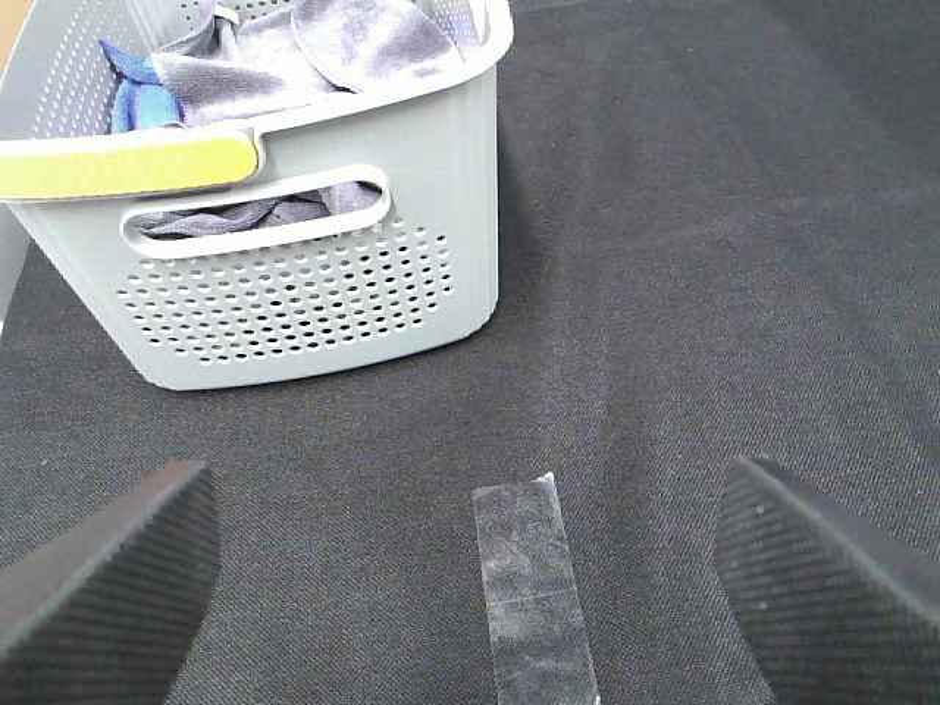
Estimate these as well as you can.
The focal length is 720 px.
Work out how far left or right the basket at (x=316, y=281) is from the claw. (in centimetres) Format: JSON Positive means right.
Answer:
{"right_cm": -8}
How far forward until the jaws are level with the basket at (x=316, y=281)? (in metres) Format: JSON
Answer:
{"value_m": 0.26}
